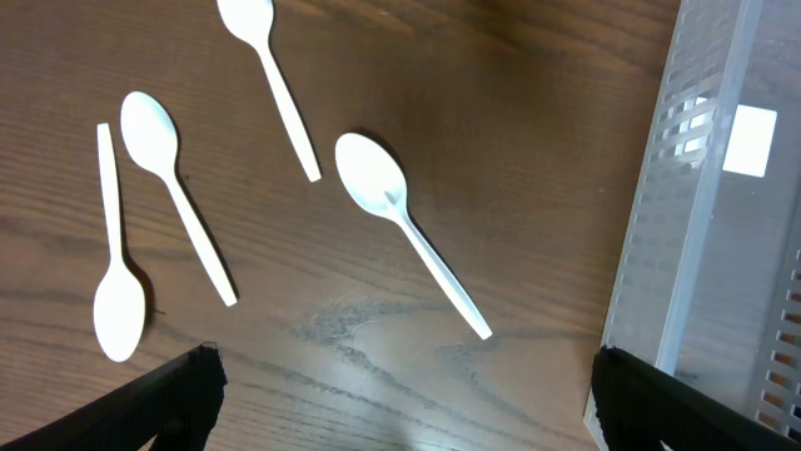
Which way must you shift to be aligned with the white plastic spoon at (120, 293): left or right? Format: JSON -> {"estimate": "left"}
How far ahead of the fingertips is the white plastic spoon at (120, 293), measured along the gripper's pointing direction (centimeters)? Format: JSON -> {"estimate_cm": 16.2}
